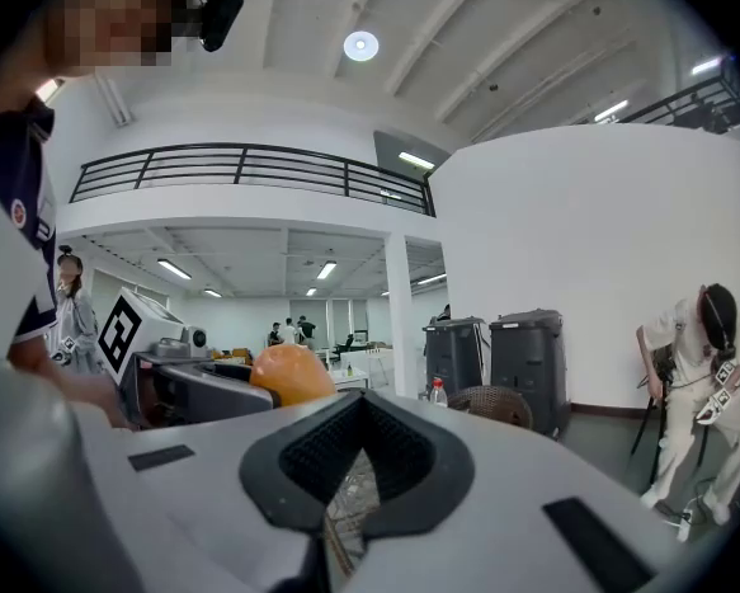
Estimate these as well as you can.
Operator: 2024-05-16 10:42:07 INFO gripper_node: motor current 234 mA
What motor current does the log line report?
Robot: The log line reports a motor current of 234 mA.
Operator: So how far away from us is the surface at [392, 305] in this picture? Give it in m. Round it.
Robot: 2.4 meters
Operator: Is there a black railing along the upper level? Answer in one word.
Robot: Yes
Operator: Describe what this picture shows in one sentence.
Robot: A wide-angle view from a gripper shows a large white room with a balcony, several people, two dark bins and a round orange object beyond the gripper's black jaws.
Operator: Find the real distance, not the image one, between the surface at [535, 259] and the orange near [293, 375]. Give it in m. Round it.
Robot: 2.3 meters
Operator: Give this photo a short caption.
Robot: Gripper's view of a busy indoor workspace
